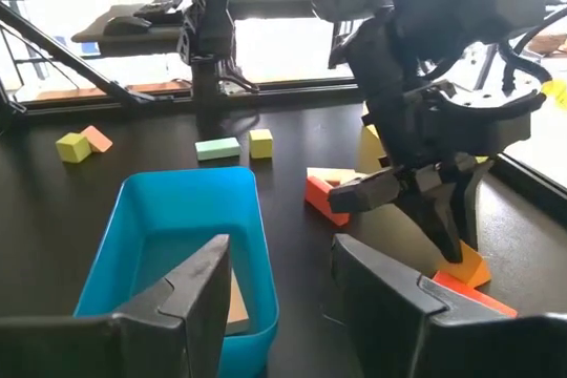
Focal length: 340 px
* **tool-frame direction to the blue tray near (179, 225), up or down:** down
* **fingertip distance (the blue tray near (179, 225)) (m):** 0.277
